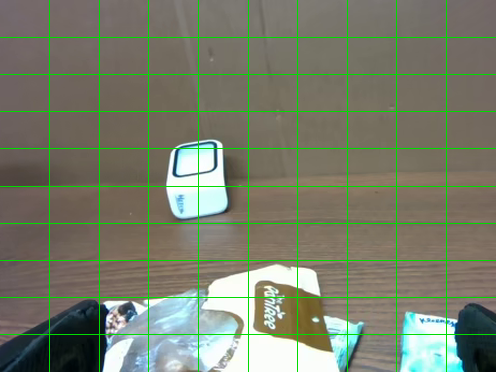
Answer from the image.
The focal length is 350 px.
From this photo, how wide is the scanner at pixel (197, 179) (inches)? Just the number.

3.6

